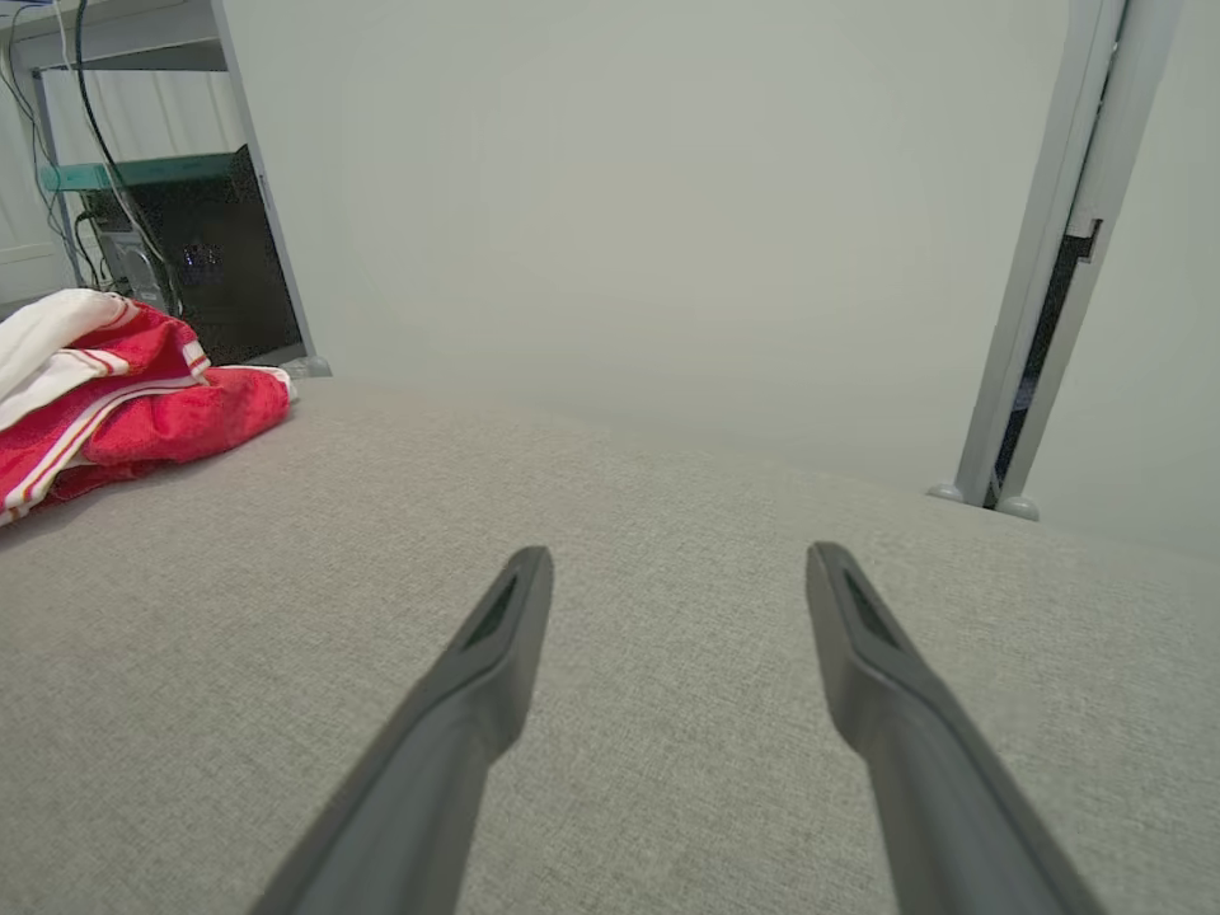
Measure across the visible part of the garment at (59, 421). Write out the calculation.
True span ≈ 11.4 cm
Edges: (22, 309), (82, 492)
Span in pixels = √((82 - 22)² + (492 - 309)²) = 193 px
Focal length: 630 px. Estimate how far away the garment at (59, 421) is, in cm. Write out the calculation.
Distance = focal length · true span / span in pixels = 630 · 11.4 / 193 = 37.2 cm
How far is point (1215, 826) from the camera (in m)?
0.190
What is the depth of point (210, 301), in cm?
153.9
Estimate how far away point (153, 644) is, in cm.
25.7
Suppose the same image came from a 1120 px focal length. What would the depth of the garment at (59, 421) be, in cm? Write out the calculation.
Distance = focal length · true span / span in pixels = 1120 · 11.4 / 193 = 66.2 cm
